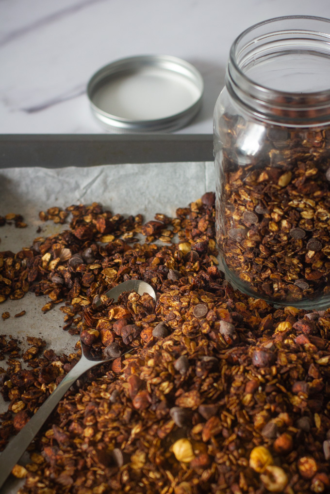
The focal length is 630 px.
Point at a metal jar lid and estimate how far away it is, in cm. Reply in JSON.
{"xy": [145, 94], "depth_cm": 48.7}
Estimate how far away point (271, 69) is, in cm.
36.4
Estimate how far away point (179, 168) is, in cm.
42.7
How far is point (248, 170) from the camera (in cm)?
32.6
